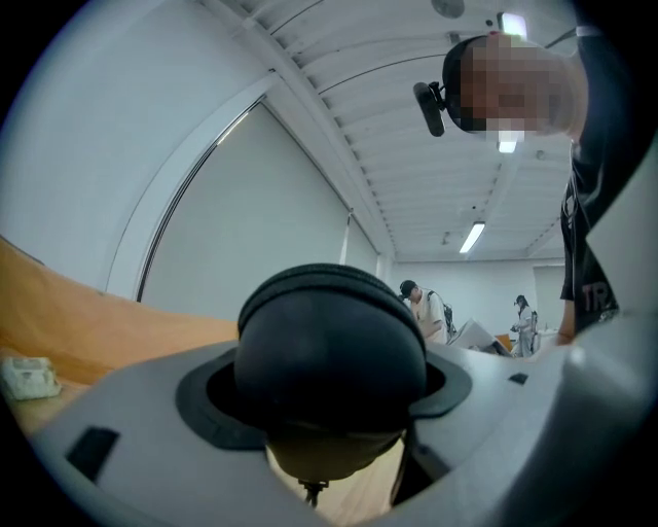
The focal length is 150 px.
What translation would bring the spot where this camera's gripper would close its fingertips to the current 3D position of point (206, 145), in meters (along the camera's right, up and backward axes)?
(-0.550, 0.558, -0.370)

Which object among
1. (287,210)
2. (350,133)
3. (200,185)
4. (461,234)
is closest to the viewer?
(200,185)

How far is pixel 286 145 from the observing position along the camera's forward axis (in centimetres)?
113.8

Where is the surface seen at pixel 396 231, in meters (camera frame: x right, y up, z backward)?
(1.423, 0.623, -3.135)

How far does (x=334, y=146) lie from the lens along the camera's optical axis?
1379 mm

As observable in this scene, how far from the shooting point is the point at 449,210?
7.155 ft

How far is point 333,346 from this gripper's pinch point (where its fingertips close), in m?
0.041

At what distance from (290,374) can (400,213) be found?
298.7 centimetres

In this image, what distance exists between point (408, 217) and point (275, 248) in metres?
2.529

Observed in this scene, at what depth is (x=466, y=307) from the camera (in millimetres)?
2778

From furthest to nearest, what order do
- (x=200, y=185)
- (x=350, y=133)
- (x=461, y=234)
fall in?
(x=461, y=234) > (x=350, y=133) > (x=200, y=185)

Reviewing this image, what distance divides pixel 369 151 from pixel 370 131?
0.274 m

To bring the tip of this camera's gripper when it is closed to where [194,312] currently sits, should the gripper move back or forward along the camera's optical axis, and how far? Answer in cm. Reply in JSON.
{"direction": "forward", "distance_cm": 46.7}

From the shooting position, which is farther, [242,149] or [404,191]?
[404,191]

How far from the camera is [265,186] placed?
0.977 m

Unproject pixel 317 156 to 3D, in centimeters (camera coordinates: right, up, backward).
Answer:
(-13.0, 108.3, -145.2)

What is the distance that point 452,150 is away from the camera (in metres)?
1.275

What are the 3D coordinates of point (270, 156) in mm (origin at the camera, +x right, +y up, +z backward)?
(-439, 775, -999)

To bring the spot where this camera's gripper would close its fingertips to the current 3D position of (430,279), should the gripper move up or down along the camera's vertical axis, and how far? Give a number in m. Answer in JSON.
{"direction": "down", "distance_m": 0.423}

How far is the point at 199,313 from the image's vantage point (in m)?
0.598

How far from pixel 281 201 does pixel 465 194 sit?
2537 millimetres

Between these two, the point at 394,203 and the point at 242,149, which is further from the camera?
the point at 394,203

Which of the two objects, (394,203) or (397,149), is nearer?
(397,149)

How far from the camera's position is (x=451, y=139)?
1157mm

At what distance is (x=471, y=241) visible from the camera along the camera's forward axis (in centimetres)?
226.4

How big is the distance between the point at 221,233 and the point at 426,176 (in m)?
2.347

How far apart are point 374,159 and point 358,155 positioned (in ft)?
0.686
